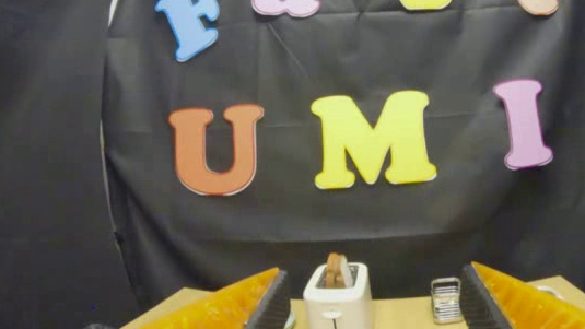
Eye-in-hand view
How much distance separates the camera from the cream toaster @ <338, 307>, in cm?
64.2 cm
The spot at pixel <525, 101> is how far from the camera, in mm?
875 mm
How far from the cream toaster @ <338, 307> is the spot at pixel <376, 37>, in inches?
33.5 in
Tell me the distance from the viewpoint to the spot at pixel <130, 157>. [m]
1.143 m
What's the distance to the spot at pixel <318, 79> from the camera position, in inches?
40.7 in
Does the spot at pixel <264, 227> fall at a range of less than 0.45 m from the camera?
no
